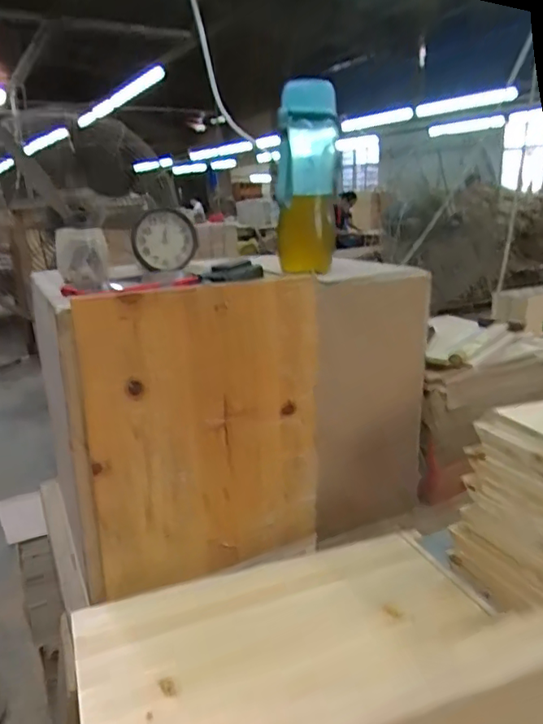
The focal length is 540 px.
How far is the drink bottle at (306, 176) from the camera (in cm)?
71.9
